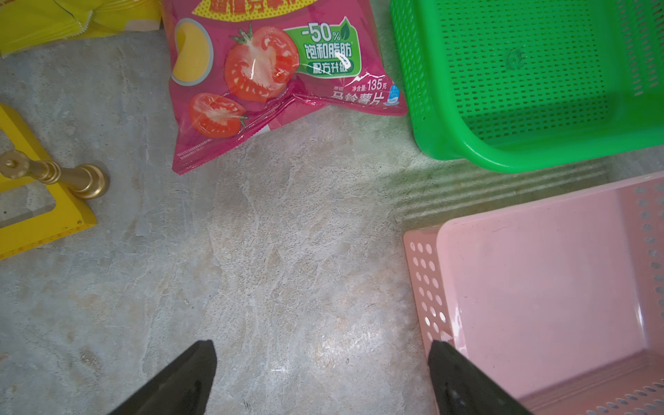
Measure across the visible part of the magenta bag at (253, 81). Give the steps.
True size: about 16.3 cm
Endpoints: (169, 87), (384, 73)
Size in pixels = sqrt((384 - 169)^2 + (87 - 73)^2) = 215 px
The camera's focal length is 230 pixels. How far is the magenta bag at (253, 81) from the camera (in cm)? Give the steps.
Distance from the camera = focal length * true size / size in pixels = 230 * 16.3 / 215 = 17.4 cm
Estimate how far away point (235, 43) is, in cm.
15.9
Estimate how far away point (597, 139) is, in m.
0.194
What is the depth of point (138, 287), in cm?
22.2
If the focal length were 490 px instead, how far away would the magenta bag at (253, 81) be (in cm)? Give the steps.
Distance from the camera = focal length * true size / size in pixels = 490 * 16.3 / 215 = 37.1 cm
